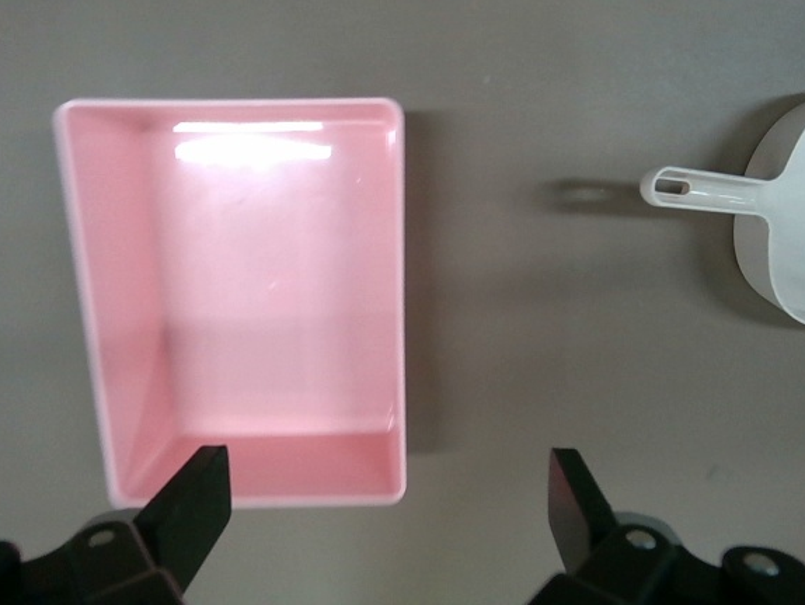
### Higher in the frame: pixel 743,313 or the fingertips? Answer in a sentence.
Pixel 743,313 is higher in the frame.

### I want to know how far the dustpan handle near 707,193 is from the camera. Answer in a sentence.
The camera is 0.433 metres from the dustpan handle near 707,193.

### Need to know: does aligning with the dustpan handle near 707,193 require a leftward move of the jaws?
no

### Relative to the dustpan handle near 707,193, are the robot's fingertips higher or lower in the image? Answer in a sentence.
The robot's fingertips are lower in the image.

